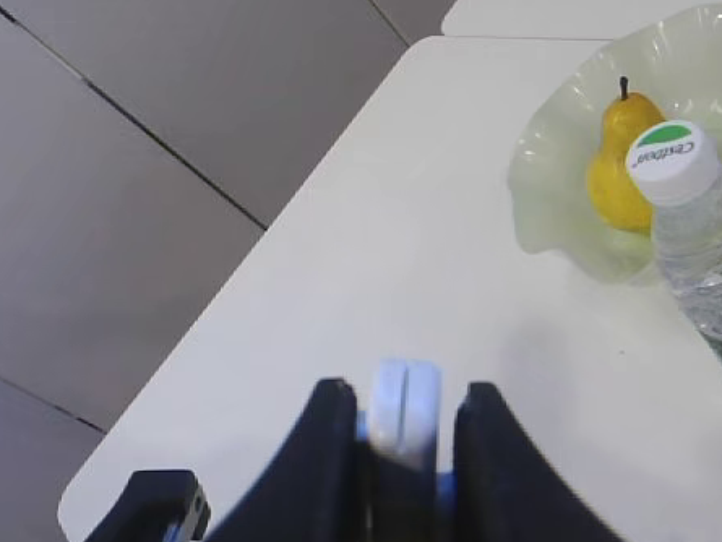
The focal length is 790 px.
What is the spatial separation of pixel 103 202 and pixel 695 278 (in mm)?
1003

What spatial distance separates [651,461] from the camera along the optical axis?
42.8 centimetres

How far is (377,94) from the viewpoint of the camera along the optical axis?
0.870 metres

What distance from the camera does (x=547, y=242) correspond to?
0.501 m

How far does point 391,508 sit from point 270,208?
4.168 ft

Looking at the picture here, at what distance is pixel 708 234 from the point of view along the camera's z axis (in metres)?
0.313

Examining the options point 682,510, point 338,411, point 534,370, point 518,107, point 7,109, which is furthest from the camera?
point 7,109

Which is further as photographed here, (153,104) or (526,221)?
(153,104)

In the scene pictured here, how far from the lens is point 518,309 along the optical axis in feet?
1.816

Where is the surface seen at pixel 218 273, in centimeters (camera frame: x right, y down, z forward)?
(-23.5, 0.3, 133.4)

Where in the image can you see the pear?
[617, 169]

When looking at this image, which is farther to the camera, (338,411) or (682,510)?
(682,510)

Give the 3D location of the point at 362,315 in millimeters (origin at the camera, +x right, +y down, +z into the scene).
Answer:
(2, 37, 664)

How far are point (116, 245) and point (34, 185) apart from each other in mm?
147

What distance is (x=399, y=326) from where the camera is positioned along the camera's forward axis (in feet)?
2.052

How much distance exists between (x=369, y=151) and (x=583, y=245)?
35.2 cm

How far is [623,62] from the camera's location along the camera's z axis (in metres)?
0.560

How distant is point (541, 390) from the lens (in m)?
0.502
